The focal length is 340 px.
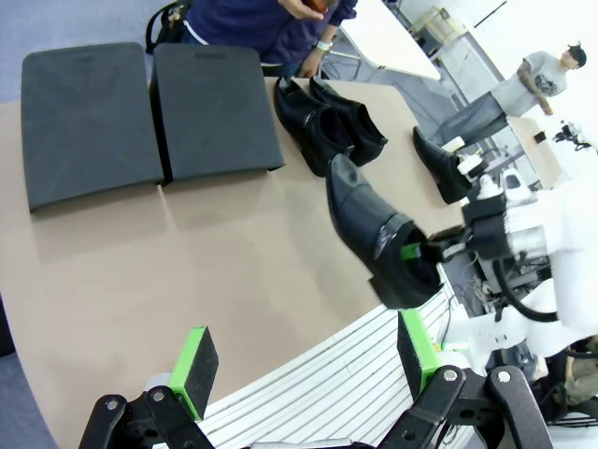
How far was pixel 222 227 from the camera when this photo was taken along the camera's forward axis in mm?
574

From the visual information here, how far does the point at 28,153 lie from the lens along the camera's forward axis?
1.173ft

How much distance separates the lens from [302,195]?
69.2 cm

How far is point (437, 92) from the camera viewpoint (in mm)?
3605

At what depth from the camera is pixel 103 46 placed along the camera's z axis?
0.429 m

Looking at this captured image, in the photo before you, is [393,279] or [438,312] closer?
[393,279]

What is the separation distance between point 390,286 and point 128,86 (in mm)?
509

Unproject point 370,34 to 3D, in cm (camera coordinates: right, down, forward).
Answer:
(31.3, -87.9, 132.6)

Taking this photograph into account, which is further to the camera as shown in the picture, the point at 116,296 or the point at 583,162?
the point at 583,162

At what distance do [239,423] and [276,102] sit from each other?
69.8 centimetres

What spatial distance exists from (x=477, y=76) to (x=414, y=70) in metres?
2.945

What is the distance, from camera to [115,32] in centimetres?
167.5

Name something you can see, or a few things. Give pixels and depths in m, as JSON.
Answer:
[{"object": "carried shoe", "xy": [378, 229], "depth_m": 0.486}]

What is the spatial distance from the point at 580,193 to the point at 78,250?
700mm

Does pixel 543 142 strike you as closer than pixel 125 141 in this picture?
No

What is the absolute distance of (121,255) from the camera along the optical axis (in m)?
0.464

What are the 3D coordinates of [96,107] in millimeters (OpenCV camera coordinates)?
(-307, -185, 423)

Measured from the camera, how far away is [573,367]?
210.7 centimetres
